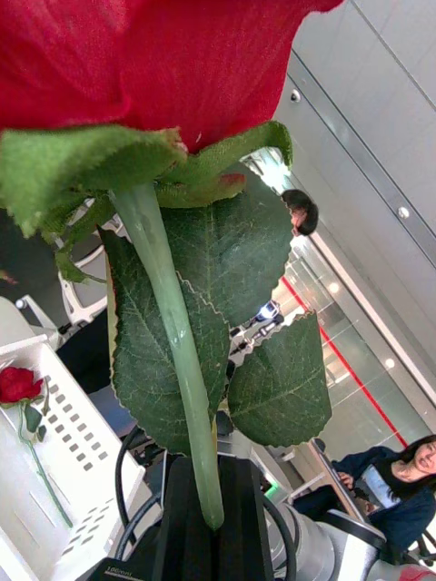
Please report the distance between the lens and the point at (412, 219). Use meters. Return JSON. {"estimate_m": 3.119}
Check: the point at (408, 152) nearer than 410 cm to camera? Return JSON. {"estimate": true}
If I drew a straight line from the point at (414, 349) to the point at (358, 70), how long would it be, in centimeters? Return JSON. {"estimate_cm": 371.0}
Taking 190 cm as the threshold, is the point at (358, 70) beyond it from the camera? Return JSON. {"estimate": true}
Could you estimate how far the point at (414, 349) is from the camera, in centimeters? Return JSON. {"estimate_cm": 483.0}
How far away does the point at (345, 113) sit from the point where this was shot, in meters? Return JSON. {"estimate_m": 2.976}
